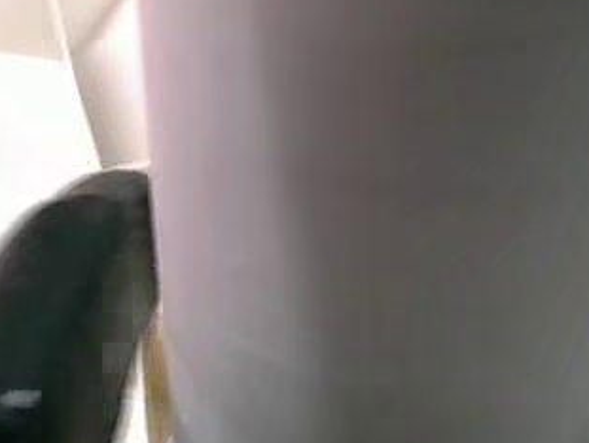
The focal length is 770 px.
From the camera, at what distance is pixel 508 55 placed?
0.145ft

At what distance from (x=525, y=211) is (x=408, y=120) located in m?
0.01

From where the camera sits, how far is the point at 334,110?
0.160 feet

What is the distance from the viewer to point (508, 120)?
47 mm

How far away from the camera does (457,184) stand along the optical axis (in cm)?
5.0

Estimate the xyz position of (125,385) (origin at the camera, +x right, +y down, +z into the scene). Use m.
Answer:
(-0.016, 0.016, 0.076)

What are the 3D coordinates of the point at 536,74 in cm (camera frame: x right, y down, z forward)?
(1.4, -0.9, 4.5)

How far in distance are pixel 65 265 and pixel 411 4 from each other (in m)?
0.04

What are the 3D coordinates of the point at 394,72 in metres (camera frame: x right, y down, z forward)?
(0.006, -0.009, 0.046)

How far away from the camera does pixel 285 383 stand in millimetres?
58

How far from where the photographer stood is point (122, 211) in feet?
0.25

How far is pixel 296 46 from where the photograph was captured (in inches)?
1.85

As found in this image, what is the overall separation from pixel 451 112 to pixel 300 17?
1.1 centimetres

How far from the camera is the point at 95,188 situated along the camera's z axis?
0.08 m

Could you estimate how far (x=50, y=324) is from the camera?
65mm
